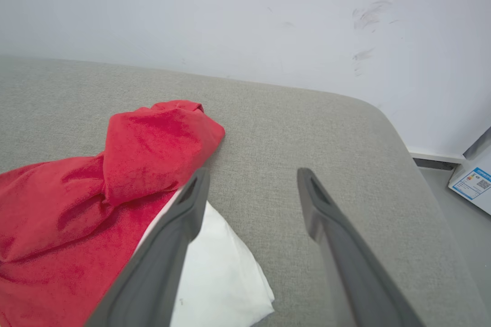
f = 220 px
The garment @ (57, 217) sits 0.17 m from the camera.
A grasp on the small blue sticker @ (477, 182) requires a jaw opening of about 0.09 m.
